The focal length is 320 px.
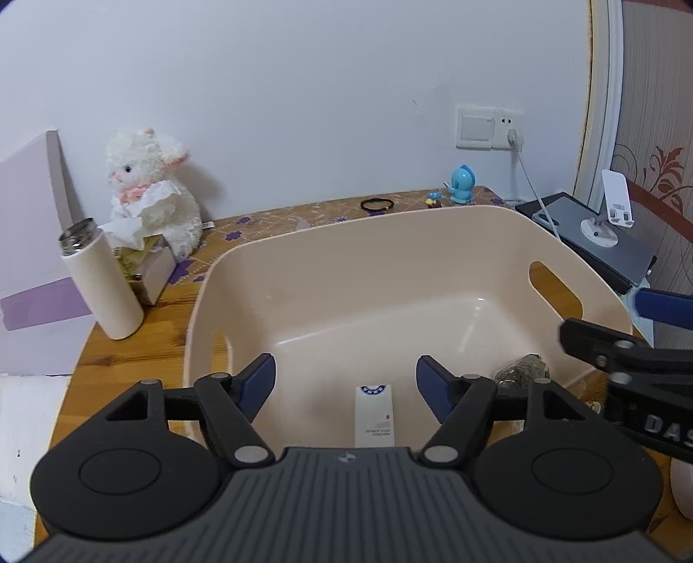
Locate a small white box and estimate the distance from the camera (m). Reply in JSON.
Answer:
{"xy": [375, 416], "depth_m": 0.261}

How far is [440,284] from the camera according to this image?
13.66 inches

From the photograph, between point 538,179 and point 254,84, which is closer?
point 254,84

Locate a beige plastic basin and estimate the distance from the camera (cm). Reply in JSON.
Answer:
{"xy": [329, 243], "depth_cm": 29.1}

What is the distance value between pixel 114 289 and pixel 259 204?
1.113 feet

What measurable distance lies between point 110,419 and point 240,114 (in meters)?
0.546

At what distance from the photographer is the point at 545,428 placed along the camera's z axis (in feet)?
0.199

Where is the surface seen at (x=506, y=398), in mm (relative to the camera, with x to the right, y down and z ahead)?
(49, 36, 86)

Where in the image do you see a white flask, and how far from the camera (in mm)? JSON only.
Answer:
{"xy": [102, 282], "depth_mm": 303}

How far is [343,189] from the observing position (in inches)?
24.13

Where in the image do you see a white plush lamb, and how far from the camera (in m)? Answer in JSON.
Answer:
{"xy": [150, 191], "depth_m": 0.415}

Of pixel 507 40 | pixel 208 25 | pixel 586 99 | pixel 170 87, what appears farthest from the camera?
pixel 586 99

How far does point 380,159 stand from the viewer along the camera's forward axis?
588 mm

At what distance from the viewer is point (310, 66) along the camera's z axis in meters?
0.456

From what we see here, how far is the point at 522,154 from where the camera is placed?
2.044 feet

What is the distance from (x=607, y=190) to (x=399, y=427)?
59.7 cm

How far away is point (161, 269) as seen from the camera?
0.427 m

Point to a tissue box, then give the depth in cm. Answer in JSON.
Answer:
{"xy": [147, 264], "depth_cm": 39.2}

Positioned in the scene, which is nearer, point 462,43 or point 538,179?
point 462,43

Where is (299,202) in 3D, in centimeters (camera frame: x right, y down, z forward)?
(-9.4, -15.5, 61.3)

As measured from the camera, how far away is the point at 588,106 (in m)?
0.553

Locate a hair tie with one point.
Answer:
[378, 205]

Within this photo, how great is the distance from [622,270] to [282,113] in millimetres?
696
